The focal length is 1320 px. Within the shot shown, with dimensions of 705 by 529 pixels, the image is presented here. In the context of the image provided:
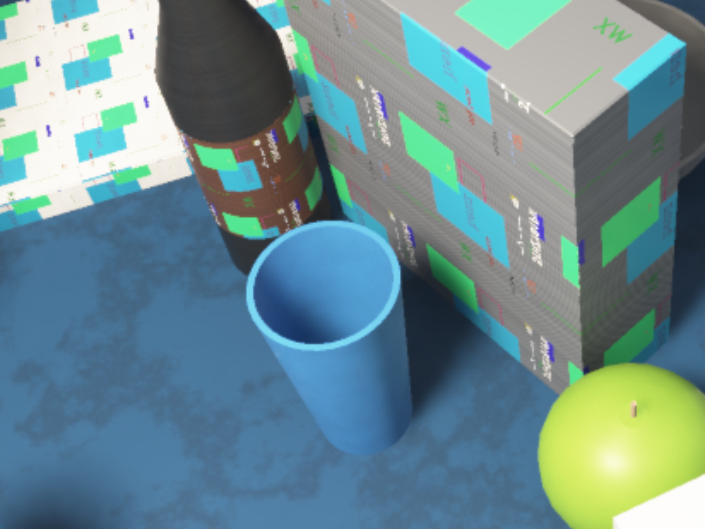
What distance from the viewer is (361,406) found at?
59.3 cm

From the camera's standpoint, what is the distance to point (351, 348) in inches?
21.47

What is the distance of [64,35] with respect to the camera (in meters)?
0.815

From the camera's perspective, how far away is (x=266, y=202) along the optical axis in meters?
0.653

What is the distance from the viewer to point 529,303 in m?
0.594

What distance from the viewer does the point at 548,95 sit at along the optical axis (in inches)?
18.72

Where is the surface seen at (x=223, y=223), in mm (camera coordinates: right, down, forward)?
(-65, -21, 677)

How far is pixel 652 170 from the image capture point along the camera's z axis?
0.522 m

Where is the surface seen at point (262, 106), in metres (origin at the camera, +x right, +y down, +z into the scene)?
(-0.040, -0.071, 0.605)

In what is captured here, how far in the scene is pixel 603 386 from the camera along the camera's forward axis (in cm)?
55.8

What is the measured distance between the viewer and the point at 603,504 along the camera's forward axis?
0.541 m
